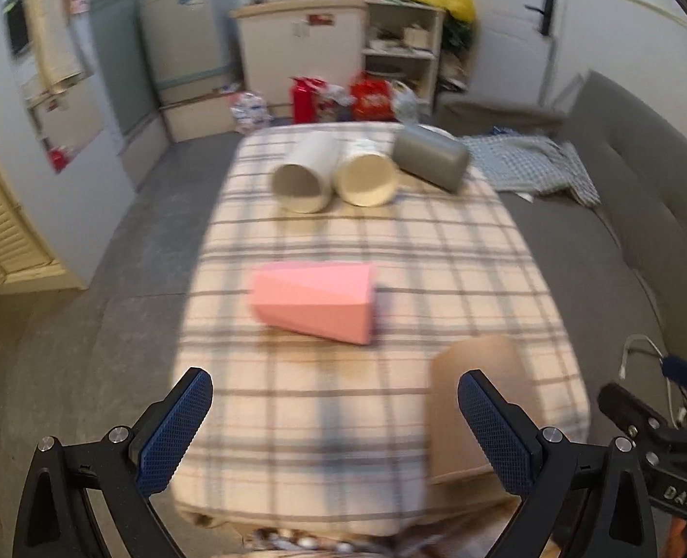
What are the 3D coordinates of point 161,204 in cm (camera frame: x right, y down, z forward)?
(-86.3, -36.3, 120.4)

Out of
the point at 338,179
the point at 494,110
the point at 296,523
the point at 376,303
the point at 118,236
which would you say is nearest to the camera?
the point at 296,523

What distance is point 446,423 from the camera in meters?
0.161

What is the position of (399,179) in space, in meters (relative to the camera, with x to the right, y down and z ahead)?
(0.080, -0.142, 0.404)

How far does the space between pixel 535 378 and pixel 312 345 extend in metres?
0.213

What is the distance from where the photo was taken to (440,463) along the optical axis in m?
0.147

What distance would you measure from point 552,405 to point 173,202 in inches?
58.35

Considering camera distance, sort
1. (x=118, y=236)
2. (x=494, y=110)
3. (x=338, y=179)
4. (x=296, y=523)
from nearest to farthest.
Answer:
(x=296, y=523) < (x=338, y=179) < (x=494, y=110) < (x=118, y=236)

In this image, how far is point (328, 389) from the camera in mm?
229

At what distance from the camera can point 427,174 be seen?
380mm

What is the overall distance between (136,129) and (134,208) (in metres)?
0.512

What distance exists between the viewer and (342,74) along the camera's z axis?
150.2 cm

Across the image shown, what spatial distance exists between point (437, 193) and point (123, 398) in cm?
94.8

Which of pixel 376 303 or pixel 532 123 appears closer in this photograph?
pixel 376 303

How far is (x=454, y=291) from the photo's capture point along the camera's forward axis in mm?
289

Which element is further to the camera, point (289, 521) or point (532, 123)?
point (532, 123)

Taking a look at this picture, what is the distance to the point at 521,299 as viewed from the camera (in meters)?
0.282

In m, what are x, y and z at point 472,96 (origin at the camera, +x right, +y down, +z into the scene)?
(0.473, -0.669, 0.871)

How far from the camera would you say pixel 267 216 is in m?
0.352

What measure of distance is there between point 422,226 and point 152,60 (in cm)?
191.1

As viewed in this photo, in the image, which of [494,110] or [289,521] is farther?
[494,110]

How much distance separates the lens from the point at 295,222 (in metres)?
0.345

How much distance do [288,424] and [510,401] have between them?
160 mm
